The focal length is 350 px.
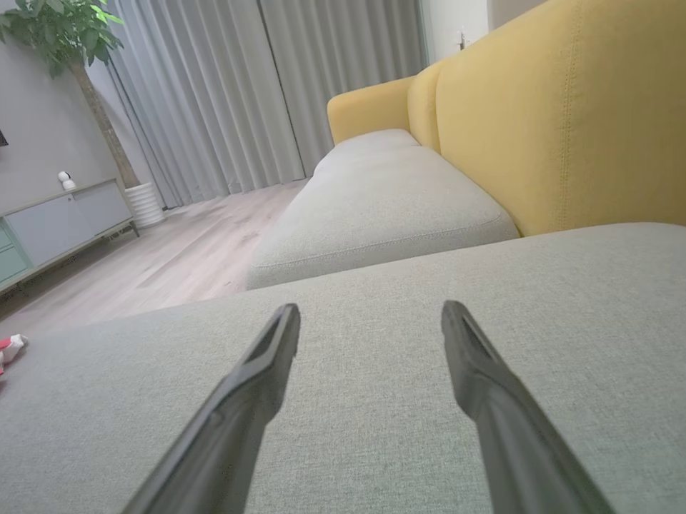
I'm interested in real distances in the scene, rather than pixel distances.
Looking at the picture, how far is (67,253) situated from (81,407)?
8.573ft

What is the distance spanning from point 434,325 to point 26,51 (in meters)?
3.889

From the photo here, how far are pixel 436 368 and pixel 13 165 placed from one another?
3.365 metres

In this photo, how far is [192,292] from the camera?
5.297 ft

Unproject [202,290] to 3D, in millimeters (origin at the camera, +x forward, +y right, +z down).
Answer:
(1604, -625, 154)

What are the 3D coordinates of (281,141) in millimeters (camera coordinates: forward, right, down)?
(3806, -635, -1191)

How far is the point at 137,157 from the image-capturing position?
378.7 centimetres

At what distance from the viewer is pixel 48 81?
9.757 feet

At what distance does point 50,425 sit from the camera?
314 millimetres

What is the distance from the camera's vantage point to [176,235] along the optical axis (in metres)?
2.800

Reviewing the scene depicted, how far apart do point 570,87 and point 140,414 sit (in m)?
0.659

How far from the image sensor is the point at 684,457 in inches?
6.31

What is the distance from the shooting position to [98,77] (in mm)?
3451

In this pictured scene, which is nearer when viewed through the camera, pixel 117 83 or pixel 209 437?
pixel 209 437

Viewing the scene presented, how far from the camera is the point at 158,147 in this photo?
12.764 feet

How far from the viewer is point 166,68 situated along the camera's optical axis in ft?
11.772

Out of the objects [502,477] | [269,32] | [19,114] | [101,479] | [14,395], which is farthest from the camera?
[269,32]

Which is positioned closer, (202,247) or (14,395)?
(14,395)

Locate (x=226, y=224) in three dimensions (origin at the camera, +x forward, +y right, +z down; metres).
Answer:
(2.726, -0.872, -0.239)

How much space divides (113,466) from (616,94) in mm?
711

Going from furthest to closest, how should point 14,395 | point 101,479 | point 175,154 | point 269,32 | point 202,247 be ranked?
point 175,154 > point 269,32 > point 202,247 > point 14,395 > point 101,479

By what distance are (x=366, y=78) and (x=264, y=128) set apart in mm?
1136

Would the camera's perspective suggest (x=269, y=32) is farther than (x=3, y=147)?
Yes
